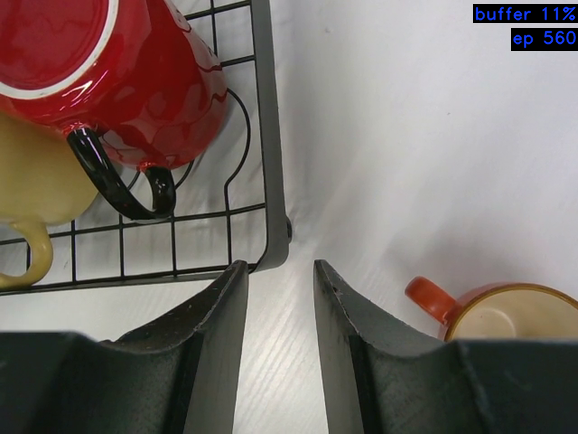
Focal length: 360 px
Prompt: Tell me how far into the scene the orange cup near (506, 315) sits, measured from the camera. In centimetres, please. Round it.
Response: 19 centimetres

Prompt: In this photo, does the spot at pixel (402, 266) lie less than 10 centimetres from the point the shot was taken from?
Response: nope

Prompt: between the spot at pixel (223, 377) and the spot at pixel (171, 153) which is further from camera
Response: the spot at pixel (171, 153)

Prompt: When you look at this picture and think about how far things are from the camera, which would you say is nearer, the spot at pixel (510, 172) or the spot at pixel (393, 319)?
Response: the spot at pixel (393, 319)

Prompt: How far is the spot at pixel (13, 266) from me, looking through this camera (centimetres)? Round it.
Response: 27 centimetres

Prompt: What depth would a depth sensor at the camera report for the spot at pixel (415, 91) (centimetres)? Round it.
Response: 21 centimetres

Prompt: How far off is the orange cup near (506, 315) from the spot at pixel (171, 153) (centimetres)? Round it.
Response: 20 centimetres

